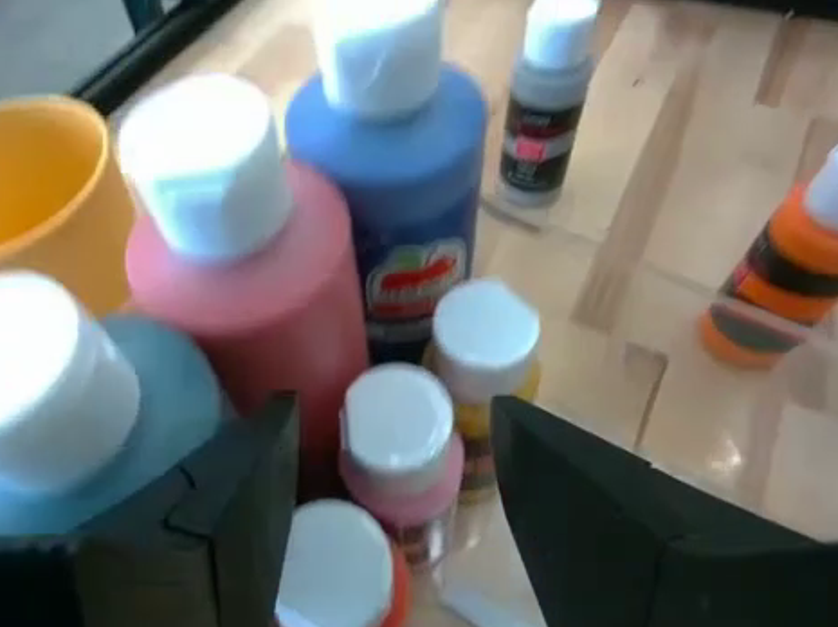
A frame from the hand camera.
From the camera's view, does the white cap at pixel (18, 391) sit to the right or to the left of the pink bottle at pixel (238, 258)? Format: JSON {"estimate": "left"}
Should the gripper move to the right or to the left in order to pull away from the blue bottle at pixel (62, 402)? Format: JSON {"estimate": "right"}
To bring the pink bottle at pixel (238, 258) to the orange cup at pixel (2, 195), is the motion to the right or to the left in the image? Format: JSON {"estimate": "left"}
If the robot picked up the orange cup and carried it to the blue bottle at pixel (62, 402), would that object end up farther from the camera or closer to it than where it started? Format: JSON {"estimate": "closer"}
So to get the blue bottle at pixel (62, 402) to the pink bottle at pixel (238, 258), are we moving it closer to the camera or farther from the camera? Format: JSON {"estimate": "farther"}
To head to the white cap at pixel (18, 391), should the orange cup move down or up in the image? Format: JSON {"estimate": "down"}
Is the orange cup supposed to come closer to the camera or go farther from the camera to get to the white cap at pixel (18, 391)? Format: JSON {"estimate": "closer"}
